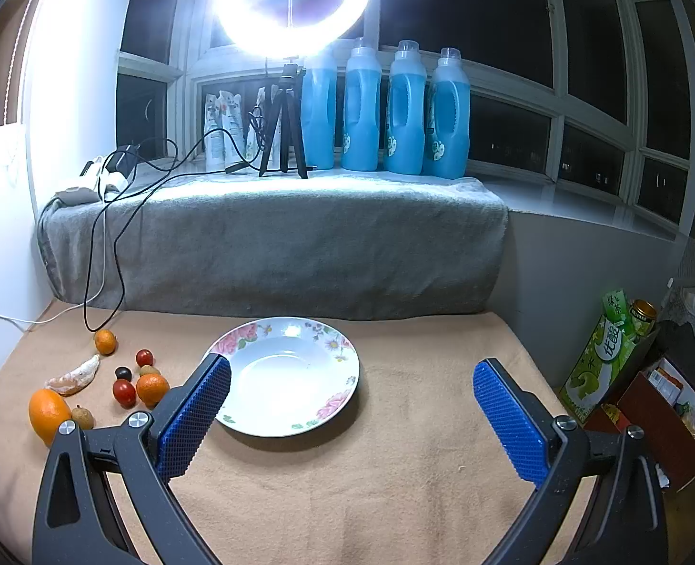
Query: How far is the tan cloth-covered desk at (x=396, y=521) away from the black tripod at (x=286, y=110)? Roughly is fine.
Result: Around 556 mm.
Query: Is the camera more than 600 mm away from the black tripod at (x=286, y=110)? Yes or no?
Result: No.
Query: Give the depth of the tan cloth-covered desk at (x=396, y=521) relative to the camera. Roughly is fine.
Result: Close to 175 mm.
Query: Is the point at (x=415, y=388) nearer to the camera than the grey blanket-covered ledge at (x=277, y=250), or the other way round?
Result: The point at (x=415, y=388) sits closer.
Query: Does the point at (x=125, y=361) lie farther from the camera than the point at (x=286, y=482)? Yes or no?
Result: Yes.
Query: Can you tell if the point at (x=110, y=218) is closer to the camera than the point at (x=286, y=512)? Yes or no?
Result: No.
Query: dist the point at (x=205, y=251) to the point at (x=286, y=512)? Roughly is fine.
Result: I'd say 328 mm.
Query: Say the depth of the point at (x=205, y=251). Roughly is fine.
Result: The depth is 367 mm.
